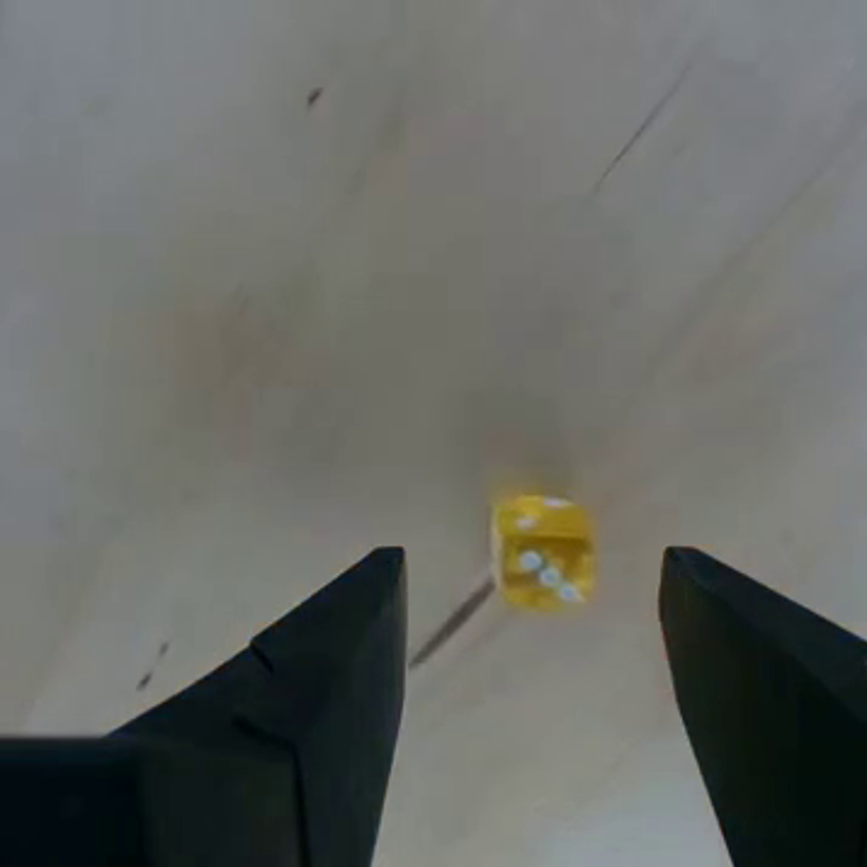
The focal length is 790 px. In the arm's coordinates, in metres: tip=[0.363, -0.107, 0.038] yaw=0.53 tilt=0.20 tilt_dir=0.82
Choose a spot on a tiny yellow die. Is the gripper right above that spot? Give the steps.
Tiny yellow die: at (537, 547)
Spot straight below the gripper: (473, 492)
Error right in the picture ≈ 0.007 m
Error up in the picture ≈ -0.004 m
Picture right, in the arm's axes = (cos(yaw), sin(yaw)) = (cos(0.53), sin(0.53)) = (0.863, 0.506)
Picture up, in the arm's axes = (-sin(yaw), cos(yaw)) = (-0.506, 0.863)
Move = error right · picture right + error up · picture up = 0.007 · (0.863, 0.506) + (-0.004) · (-0.506, 0.863) = (0.008, 0.000) m
Goal = tip + move = (0.363, -0.107) + (0.008, 0.000) = (0.371, -0.107) m
Length of the move = √(0.008² + 0.000²) = 0.008 m
Lined up (within 0.02 m)? 0.008 < 0.02, so yes
